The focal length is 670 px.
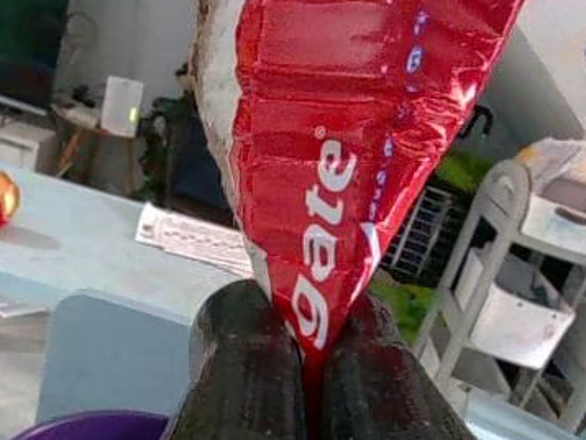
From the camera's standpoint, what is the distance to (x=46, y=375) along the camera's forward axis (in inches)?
27.78

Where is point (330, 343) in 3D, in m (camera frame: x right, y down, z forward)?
(0.004, 0.015, 0.078)

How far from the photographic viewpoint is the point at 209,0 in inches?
3.99

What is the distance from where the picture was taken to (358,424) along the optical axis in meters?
0.06

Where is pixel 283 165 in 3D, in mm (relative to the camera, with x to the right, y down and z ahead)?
(-1, -7, 83)

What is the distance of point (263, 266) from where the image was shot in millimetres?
82

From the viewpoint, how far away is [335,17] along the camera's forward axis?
83 mm

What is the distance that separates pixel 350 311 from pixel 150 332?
647mm

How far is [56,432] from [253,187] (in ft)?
1.74

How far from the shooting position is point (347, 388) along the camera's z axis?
6.8 centimetres

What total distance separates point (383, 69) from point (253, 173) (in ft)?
0.07

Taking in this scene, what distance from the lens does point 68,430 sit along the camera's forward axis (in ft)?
1.80

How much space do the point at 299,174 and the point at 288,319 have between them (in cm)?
1.8

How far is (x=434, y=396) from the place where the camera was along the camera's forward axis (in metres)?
0.07

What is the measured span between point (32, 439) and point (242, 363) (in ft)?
1.72

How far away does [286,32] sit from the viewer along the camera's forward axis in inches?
3.34

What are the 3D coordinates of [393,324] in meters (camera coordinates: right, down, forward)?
(0.012, 0.013, 0.084)
